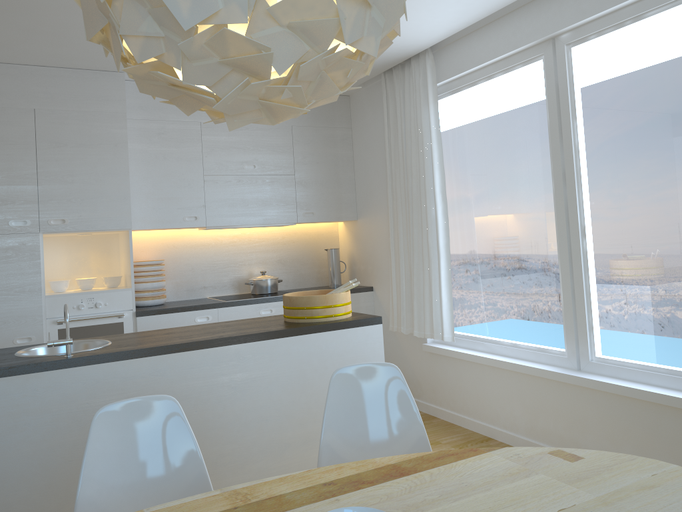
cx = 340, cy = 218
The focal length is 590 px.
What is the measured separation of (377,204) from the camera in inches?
200

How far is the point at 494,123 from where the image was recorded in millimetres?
3922

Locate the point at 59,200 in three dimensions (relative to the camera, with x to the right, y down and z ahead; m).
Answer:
(-1.95, -0.13, 4.08)

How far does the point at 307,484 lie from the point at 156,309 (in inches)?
122

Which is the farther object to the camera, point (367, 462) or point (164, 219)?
point (164, 219)

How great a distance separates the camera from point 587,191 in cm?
329

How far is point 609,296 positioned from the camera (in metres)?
3.19

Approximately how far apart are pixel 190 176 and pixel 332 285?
164 cm

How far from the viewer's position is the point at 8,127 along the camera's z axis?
396 cm

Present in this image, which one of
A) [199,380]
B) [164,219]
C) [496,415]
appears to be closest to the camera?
[199,380]

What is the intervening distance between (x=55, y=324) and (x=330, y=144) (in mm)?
2654

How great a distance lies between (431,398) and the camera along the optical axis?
4.50 m

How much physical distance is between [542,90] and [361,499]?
2816 millimetres

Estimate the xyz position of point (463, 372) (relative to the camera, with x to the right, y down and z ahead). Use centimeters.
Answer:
(86, 108, 416)

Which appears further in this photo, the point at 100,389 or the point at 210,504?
the point at 100,389

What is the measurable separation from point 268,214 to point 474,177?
180cm

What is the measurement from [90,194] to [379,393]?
114 inches

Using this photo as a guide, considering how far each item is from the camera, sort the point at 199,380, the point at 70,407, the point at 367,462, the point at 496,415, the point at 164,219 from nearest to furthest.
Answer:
the point at 367,462, the point at 70,407, the point at 199,380, the point at 496,415, the point at 164,219

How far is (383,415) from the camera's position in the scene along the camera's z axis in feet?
7.09

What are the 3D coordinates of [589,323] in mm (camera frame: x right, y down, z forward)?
(1387, 586, 3295)

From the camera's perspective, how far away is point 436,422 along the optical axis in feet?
14.2

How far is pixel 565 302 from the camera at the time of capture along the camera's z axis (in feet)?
11.2

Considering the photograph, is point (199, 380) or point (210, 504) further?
point (199, 380)
